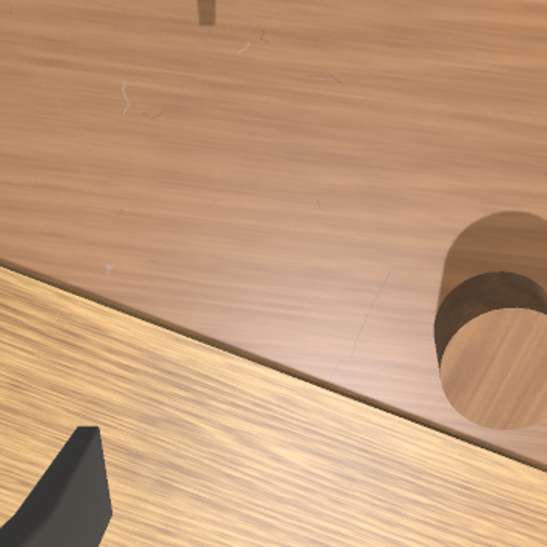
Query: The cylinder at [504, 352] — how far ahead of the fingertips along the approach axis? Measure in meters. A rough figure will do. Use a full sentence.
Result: Projected onto the approach axis, the distance from the fingertips to the cylinder at [504, 352] comes to 0.08 meters.
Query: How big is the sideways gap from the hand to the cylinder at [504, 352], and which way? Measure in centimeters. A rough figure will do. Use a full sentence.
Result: In the left-right direction, the cylinder at [504, 352] is displaced from the claw by 4 centimeters to the right.
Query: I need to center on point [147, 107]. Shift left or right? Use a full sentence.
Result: From the hand's current position, point [147, 107] is to the left.
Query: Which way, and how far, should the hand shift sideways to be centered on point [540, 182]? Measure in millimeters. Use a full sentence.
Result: Lining my fingers up with point [540, 182] takes a sideways move of 53 millimeters to the right.
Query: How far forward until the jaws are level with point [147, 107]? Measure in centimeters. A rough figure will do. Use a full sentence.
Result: Measured along the approach axis, the fingertips are short of point [147, 107] by 11 centimeters.
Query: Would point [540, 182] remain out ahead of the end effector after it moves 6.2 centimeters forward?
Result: yep
